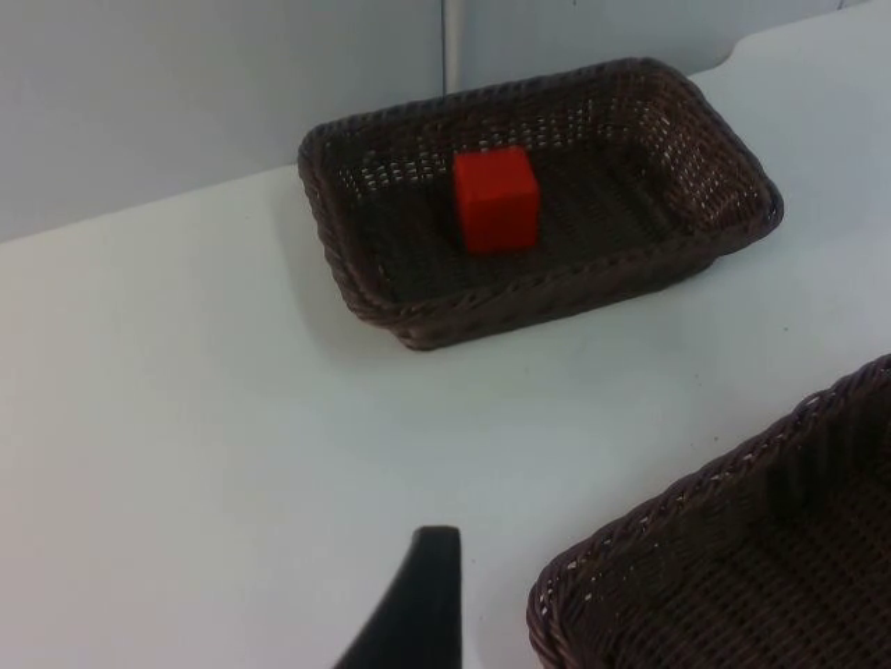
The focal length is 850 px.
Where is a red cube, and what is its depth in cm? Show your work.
Position in the image: (496, 187)
Edge pixels: (493, 151), (504, 251)
Size in pixels = sqrt((504 - 493)^2 + (251 - 151)^2) = 101 px
Actual size ≈ 6.8 cm
Distance = focal length * actual size / size in pixels = 850 * 6.8 / 101 = 57.2 cm
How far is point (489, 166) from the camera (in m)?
0.577
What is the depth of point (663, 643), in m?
0.444
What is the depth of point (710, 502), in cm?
44.0
